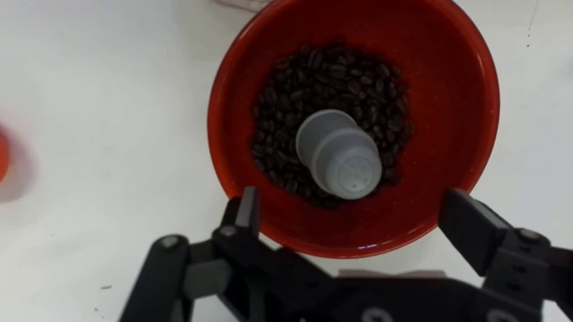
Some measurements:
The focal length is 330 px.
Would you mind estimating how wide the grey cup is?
around 3.9 cm

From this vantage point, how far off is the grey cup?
around 16.9 cm

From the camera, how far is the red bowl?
around 21.0 cm

